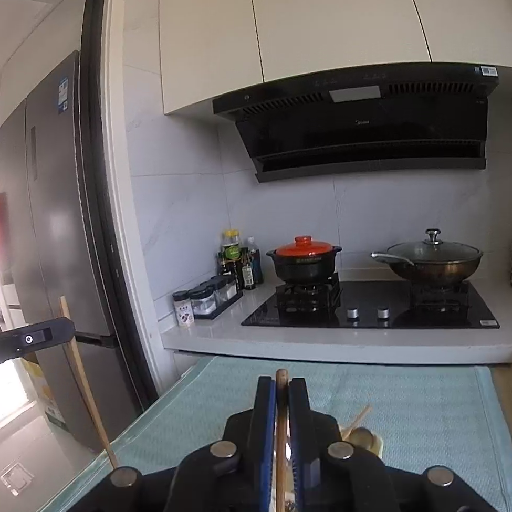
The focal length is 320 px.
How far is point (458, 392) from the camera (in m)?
0.602
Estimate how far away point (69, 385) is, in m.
1.293
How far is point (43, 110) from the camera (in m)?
0.827
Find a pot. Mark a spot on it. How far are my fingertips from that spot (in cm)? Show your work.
Where the fingertips would meet: at (282, 389), depth ≈ 12.9 cm
Pot: at (306, 262), depth ≈ 99.8 cm
Ahead = object depth - fingertip depth = 99.8 - 12.9 = 86.9 cm
Right of the fingertips ≈ 8.3 cm
Down from the fingertips ≈ -15.4 cm
Distance = √(ahead² + right² + down²) = √(86.9² + 8.3² + (-15.4)²) = 88.6 cm
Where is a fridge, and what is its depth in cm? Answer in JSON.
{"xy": [52, 255], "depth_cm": 101.8}
